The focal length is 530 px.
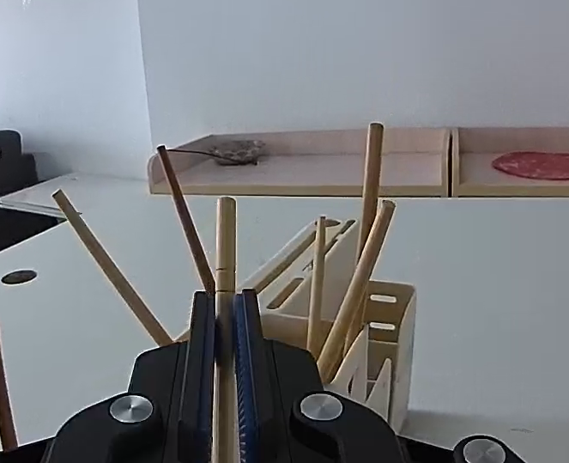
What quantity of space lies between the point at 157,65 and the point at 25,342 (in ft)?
4.671

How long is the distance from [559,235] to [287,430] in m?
0.801

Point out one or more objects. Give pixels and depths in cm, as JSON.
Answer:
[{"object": "holder", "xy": [382, 322], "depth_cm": 36.6}]

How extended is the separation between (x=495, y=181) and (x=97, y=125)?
167.5 centimetres

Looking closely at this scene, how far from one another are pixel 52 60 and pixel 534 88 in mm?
1969

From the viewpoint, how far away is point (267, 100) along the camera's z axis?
1673 millimetres

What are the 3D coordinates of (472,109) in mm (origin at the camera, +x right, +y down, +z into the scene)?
(564, -346, 1468)

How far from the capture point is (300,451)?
80 mm

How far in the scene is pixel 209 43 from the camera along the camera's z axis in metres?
1.677

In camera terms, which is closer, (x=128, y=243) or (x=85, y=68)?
(x=128, y=243)

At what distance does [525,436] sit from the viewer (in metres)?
0.366

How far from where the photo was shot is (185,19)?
1678 millimetres

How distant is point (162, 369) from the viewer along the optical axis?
3.84 inches

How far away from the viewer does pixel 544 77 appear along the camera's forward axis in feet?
4.467

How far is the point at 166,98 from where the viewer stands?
1796 mm

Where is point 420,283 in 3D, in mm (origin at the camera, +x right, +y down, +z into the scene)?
(173, 68, 656)

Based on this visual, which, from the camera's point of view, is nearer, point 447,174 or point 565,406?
point 565,406

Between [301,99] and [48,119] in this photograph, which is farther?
[48,119]
